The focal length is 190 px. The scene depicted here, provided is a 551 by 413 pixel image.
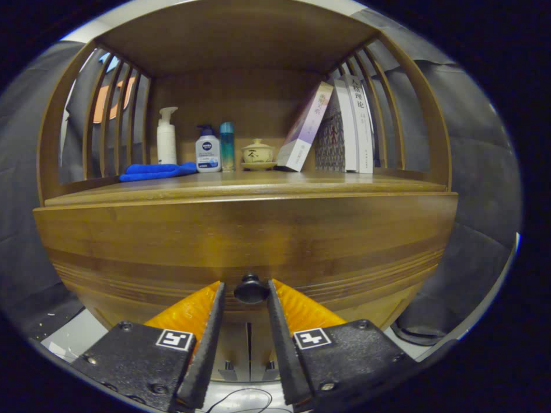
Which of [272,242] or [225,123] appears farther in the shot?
[225,123]

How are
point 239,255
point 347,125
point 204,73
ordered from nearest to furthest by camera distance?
point 239,255
point 347,125
point 204,73

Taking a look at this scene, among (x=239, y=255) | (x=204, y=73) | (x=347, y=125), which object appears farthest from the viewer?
(x=204, y=73)

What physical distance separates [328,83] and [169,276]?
46.1 cm

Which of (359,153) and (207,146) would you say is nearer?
(359,153)

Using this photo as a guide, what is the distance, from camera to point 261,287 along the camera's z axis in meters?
0.128

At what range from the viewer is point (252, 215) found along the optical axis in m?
0.134

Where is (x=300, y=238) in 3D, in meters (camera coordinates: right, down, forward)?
(0.020, 0.028, 0.144)

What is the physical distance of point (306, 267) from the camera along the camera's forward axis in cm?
15.2

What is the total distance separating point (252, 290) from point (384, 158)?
34.5 centimetres

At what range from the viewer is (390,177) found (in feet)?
0.861

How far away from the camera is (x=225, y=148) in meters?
0.421

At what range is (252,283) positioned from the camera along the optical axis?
0.128 m

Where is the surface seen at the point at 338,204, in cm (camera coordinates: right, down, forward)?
(4.9, -0.2, 14.1)

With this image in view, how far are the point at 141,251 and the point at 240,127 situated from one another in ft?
1.383

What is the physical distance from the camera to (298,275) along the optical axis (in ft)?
0.503

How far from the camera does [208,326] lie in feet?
0.244

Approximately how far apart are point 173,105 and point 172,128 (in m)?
0.122

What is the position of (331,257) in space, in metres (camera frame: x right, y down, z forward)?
(0.050, 0.050, 0.153)

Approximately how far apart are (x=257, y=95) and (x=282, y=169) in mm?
265

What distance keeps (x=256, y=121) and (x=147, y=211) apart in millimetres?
419

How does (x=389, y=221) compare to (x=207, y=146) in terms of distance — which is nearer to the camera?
(x=389, y=221)

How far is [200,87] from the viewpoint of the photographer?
383mm
